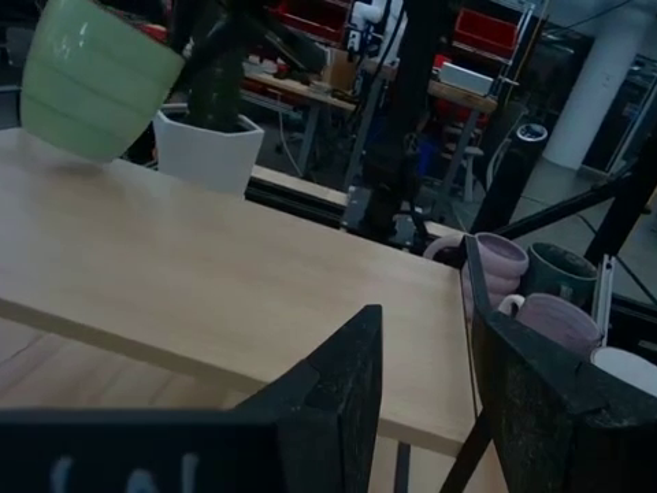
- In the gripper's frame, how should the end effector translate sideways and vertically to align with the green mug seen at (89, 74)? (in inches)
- Move 8.6 in to the left and 2.6 in up.
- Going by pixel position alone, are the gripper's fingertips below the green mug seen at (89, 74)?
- Yes.
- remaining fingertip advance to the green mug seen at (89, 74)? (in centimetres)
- Roughly 22.5 cm ahead of the tips.
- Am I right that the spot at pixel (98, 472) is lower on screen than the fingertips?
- Yes.
